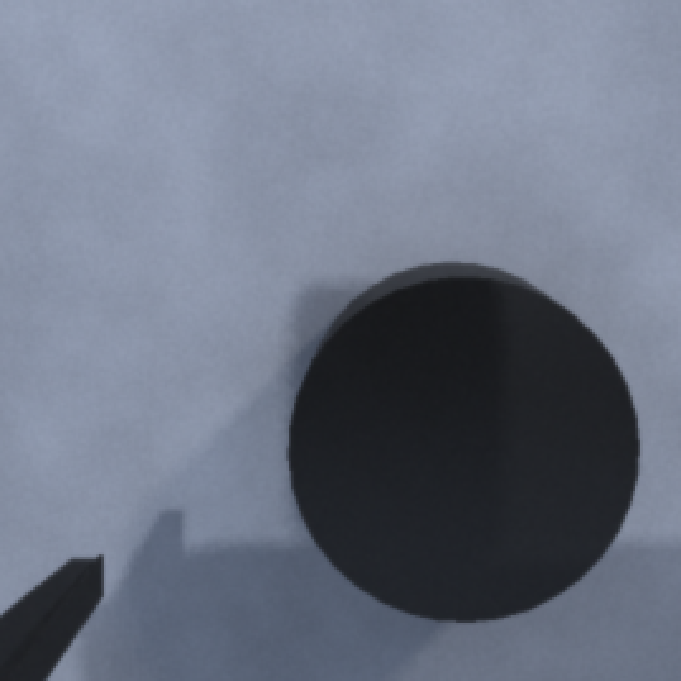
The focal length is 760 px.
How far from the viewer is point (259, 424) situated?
150 millimetres

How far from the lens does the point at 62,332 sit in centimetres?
14.9

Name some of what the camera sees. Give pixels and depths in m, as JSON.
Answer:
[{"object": "cylinder", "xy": [462, 444], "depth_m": 0.125}]

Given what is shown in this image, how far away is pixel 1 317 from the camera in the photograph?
15.0 cm

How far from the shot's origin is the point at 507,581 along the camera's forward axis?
129 millimetres
